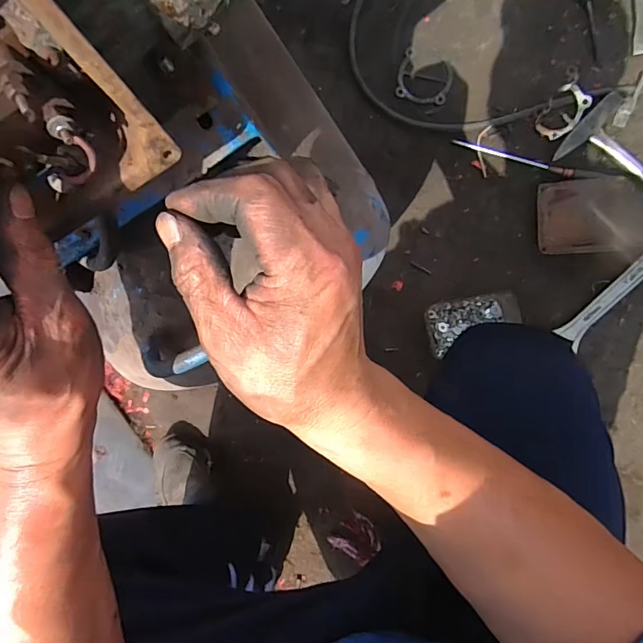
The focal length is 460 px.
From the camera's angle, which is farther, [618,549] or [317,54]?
[317,54]

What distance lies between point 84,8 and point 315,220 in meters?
0.123

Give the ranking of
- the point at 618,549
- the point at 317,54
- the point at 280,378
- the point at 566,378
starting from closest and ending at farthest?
the point at 280,378 → the point at 618,549 → the point at 566,378 → the point at 317,54

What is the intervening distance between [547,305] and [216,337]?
0.622m

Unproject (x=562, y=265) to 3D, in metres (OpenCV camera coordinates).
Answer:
(0.355, -0.083, 0.672)

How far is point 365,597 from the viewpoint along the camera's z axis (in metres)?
0.387

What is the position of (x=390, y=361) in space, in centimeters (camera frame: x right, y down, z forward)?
(10.7, 6.2, 71.1)

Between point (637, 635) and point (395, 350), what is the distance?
0.496m

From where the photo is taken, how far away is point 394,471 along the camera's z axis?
0.220 m

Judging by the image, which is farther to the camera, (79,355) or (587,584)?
(587,584)

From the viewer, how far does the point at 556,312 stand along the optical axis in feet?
2.216

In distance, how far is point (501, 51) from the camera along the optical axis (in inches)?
27.96

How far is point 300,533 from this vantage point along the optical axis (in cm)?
72.3

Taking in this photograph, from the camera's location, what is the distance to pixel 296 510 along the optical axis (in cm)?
72.8

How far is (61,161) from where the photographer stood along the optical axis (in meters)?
0.201

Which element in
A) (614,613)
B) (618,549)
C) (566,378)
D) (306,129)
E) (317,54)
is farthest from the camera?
(317,54)

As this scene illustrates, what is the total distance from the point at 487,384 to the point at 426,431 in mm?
490

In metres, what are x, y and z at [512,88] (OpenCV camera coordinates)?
(0.295, -0.361, 0.703)

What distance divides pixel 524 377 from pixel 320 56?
0.597 metres

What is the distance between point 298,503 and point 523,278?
0.495 meters

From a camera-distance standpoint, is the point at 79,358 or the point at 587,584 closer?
the point at 79,358

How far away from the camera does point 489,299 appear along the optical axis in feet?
2.226

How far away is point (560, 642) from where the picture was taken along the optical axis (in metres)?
0.242
